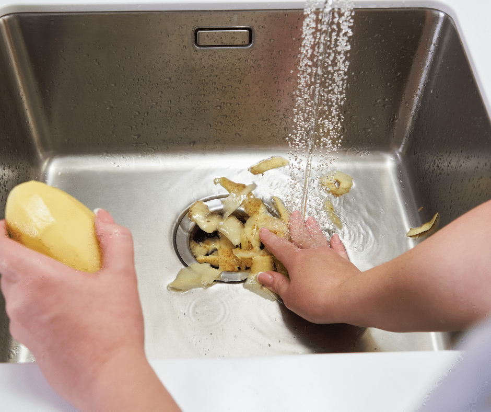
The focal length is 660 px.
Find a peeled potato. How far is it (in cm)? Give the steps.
Position in the image: (53, 225)
Endpoints: (10, 193), (100, 261)
Size in pixels = √((100 − 10)² + (261 − 193)²) = 113 px
True size ≈ 8.6 cm
Depth = focal length × true size ÷ size in pixels = 660 × 8.6 ÷ 113 = 50.2 cm
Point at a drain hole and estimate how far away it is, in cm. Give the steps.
Position in the image: (196, 232)
Endpoints: (174, 247), (267, 205)
Size in pixels = √((267 − 174)² + (247 − 205)²) = 102 px
True size ≈ 11.7 cm
Depth = focal length × true size ÷ size in pixels = 660 × 11.7 ÷ 102 = 75.7 cm
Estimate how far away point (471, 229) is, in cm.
51.4
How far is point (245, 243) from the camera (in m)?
0.74
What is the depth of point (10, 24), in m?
0.68
